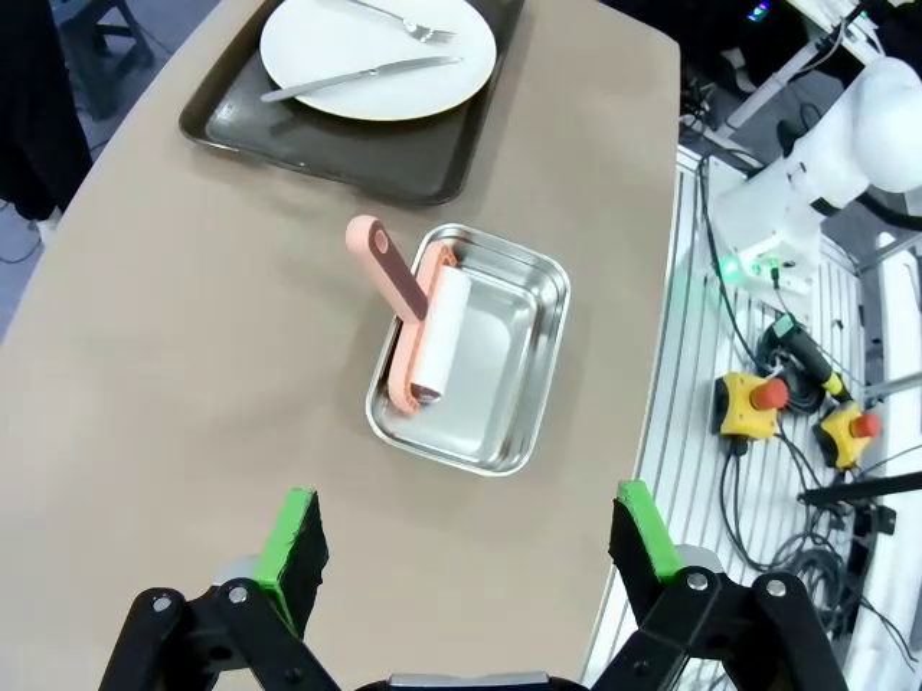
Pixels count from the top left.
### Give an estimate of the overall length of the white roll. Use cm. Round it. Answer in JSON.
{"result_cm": 10}

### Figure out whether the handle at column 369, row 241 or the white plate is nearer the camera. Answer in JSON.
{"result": "handle"}

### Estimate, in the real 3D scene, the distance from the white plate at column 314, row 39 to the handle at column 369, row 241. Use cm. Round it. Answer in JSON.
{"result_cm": 36}

